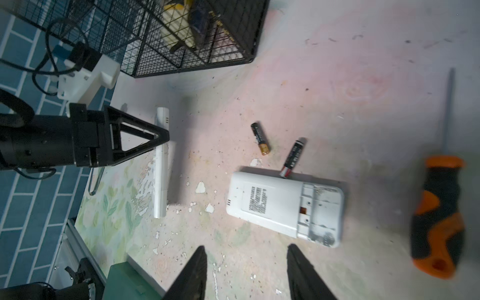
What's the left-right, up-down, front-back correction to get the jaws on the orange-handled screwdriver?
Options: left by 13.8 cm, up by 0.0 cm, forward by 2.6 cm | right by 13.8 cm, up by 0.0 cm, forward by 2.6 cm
right by 13.8 cm, up by 0.0 cm, forward by 2.6 cm
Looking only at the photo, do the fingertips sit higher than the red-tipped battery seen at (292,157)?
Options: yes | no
no
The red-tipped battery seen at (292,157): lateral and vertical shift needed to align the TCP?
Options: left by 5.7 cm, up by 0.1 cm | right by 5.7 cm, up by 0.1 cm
right by 5.7 cm, up by 0.1 cm
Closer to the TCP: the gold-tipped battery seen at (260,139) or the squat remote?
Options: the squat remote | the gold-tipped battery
the squat remote
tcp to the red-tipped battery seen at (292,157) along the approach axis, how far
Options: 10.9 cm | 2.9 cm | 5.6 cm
10.9 cm
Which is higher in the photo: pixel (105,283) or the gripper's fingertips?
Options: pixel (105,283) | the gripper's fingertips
the gripper's fingertips
